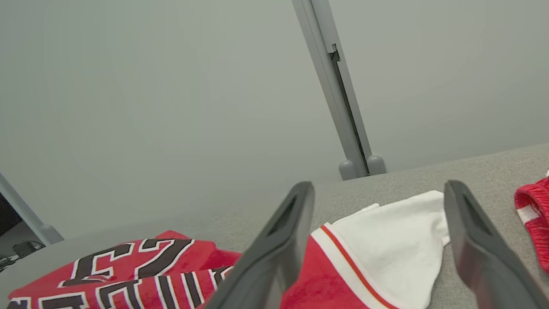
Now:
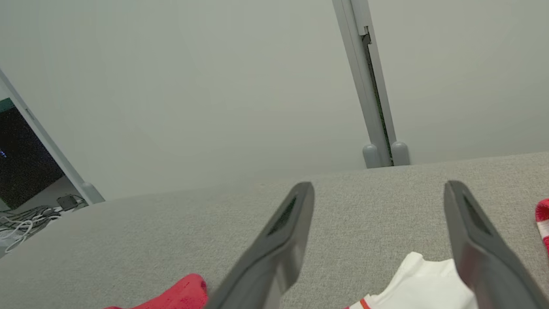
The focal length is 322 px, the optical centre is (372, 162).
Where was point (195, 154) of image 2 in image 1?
[163, 185]
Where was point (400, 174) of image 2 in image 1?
[380, 181]
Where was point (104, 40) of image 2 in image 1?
[62, 72]
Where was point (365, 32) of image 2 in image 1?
[334, 50]
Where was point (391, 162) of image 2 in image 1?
[368, 174]
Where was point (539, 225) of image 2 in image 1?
[519, 212]
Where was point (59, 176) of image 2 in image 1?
[15, 222]
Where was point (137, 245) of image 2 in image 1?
hidden
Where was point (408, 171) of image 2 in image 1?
[387, 178]
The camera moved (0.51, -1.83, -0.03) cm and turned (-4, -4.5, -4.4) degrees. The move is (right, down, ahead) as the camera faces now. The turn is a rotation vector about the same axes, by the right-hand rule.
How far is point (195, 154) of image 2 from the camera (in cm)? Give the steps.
In image 1: (163, 185)
Lens distortion: small
With the camera's turn undone = (163, 185) rotated by (4, 4.5, 4.4) degrees = (197, 148)
Disparity in y = 148 - 154 = -6 px, too small to triangulate
Depth by eye: about 89.6 cm
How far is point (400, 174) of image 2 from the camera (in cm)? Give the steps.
In image 1: (380, 181)
Lens distortion: small
With the camera's turn undone = (380, 181) rotated by (4, 4.5, 4.4) degrees = (405, 160)
Disparity in y = 160 - 174 = -14 px
Pixels from centre = 160 - 162 = -2 px
Depth = (focal length * move down - pixels from centre * move ahead) / disparity = (322 * (-1.83) - (-2) * (-0.03)) / (-14) = (-589.26 - 0.06) / (-14) = -589.32 / (-14) = 42.1 cm
